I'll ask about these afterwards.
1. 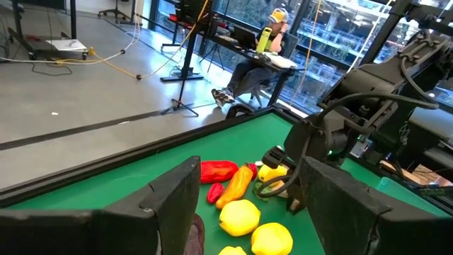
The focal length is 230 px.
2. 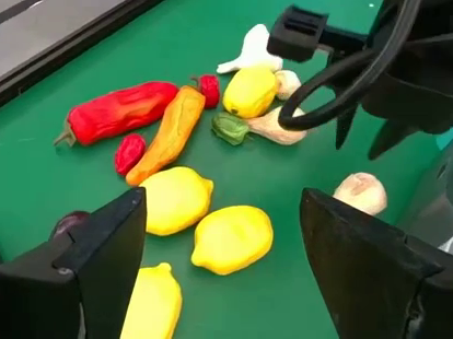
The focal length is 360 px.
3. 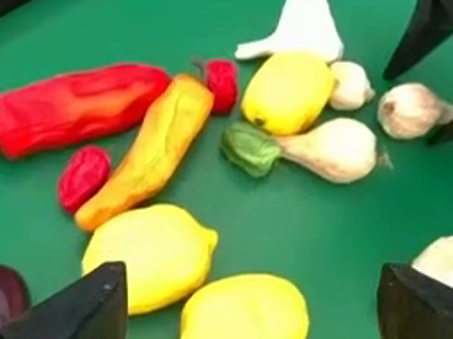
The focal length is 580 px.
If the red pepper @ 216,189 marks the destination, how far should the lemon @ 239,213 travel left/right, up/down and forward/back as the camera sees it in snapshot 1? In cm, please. left by 3.8 centimetres / up by 2.0 centimetres / forward by 5.7 centimetres
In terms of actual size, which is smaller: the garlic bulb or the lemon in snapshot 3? the garlic bulb
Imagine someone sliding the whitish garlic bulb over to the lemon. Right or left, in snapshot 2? left
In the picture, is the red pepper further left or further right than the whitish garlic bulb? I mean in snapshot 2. left
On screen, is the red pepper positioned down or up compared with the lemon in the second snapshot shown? up
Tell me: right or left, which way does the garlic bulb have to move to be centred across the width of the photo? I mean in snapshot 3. left
